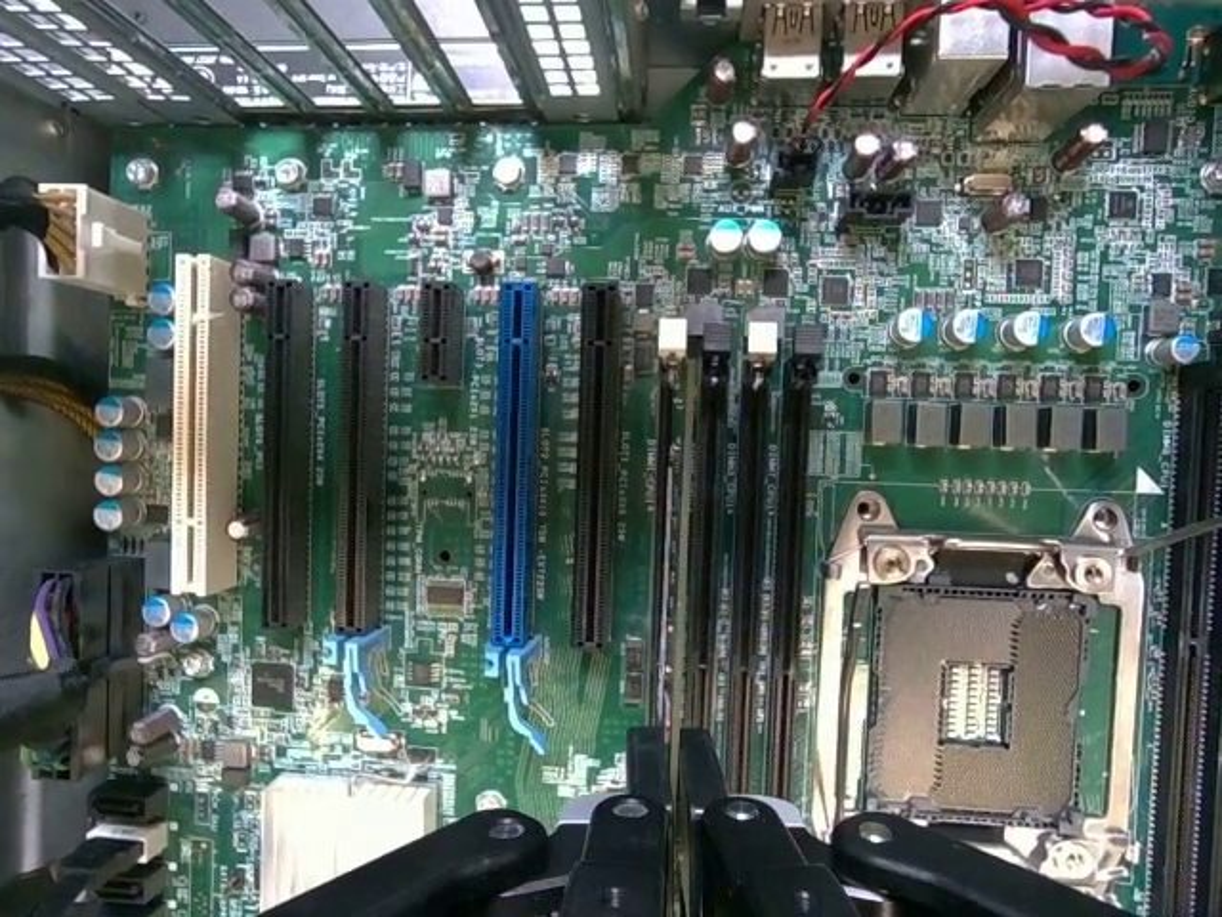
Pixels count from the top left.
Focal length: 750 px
Prompt: What's the empty processor socket's width? Roughly is fine.
Response: 5 centimeters

Prompt: Estimate the camera's range to the ram. Roughly is fine.
Response: 19 centimeters

Prompt: What's the depth of the white latch in this frame? Roughly is fine.
Response: 17 centimeters

Prompt: Tell me how far into the scene the empty processor socket sits, measured from the camera. Roughly is fine.
Response: 19 centimeters

